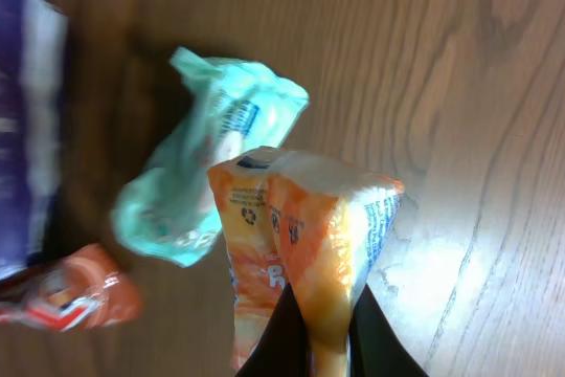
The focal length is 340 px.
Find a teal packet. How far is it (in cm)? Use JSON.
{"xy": [249, 105], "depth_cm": 17.0}
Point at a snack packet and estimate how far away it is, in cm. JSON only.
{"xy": [78, 293], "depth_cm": 15.8}
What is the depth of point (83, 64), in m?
0.188
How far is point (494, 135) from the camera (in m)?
0.248
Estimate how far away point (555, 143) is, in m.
0.260
